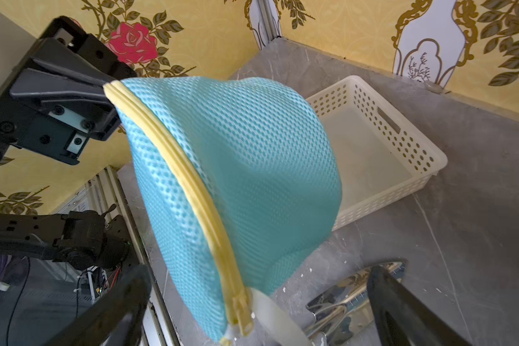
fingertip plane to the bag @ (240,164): 48 millimeters
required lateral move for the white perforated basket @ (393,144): right
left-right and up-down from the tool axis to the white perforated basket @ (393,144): right 271 millimeters; down 97 millimeters
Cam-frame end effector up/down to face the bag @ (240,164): up
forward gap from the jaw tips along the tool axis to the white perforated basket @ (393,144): 339 millimeters
